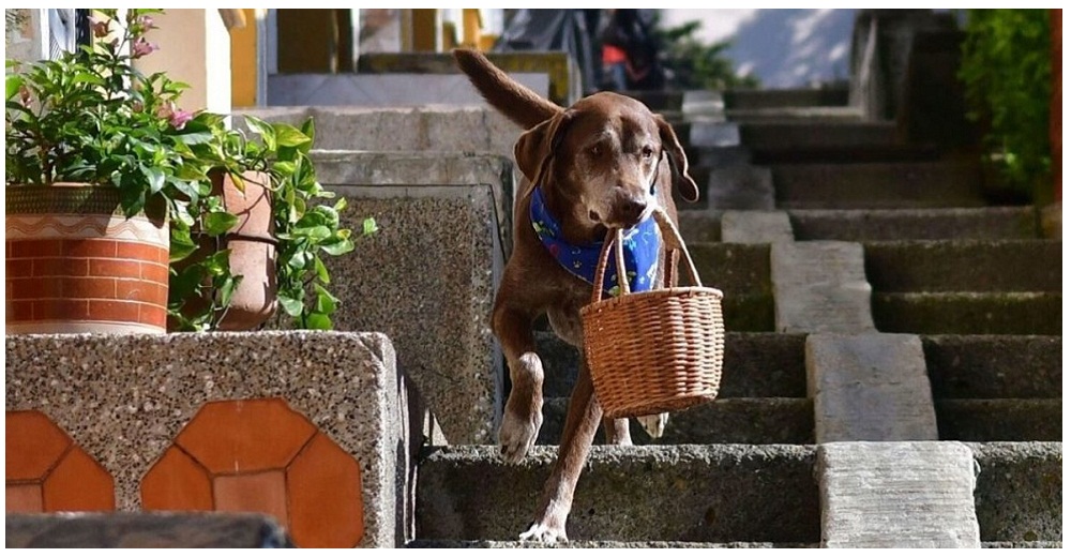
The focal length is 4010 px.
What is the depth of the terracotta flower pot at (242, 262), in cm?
900.0
